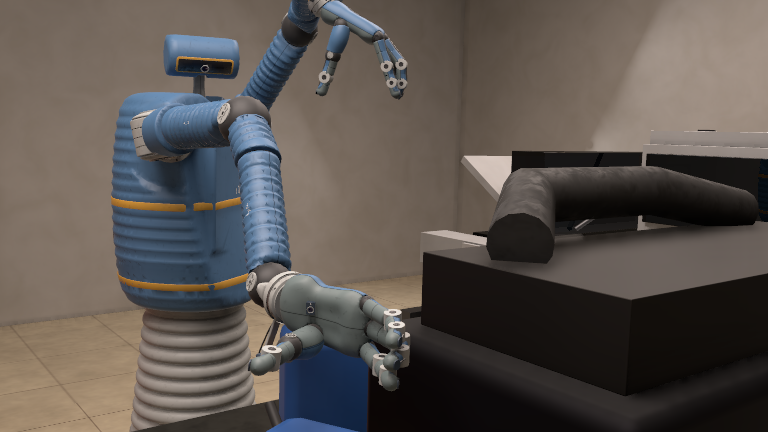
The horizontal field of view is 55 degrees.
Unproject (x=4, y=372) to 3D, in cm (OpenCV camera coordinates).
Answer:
(-235.0, 96.9, 454.7)

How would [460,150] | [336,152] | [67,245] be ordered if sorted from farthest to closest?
1. [460,150]
2. [336,152]
3. [67,245]

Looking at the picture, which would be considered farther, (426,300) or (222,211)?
(222,211)

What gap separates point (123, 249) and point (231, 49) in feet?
2.10

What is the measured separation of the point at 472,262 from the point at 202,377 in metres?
1.20

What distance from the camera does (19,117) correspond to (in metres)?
5.48

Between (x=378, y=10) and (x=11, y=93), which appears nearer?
(x=11, y=93)

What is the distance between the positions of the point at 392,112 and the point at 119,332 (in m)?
3.50

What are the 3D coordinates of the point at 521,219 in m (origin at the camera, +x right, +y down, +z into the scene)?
(0.219, 0.006, 1.172)

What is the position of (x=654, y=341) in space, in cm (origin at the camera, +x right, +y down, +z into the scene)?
(36.2, 16.8, 98.4)

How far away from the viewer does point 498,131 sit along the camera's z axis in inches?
301.51

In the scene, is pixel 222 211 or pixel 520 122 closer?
pixel 222 211

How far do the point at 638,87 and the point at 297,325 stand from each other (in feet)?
18.93

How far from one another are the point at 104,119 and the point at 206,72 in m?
4.14

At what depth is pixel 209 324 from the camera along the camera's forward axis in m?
2.11

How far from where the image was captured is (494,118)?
7696 millimetres

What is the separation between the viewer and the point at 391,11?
739.7 centimetres

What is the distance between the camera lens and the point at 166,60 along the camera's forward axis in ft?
6.79

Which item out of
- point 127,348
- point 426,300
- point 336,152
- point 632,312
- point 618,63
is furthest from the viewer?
point 336,152

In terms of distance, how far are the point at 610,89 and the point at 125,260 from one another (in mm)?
5405

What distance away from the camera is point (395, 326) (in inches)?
40.36

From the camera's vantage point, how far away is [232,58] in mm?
2100

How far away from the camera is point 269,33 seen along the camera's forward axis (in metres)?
6.62
